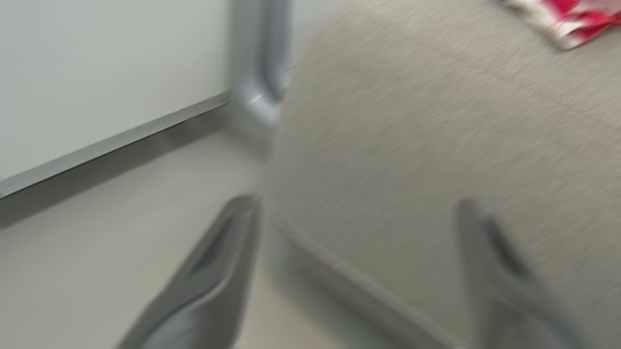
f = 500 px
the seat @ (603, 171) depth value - 28.1 cm.
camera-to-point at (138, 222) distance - 58.7 cm.
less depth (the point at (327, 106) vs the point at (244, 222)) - The point at (244, 222).
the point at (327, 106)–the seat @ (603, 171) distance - 19.7 cm.
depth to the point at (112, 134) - 58.0 cm.
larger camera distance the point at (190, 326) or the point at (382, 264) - The point at (382, 264).
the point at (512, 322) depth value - 7.4 cm.
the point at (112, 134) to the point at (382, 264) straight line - 36.1 cm.
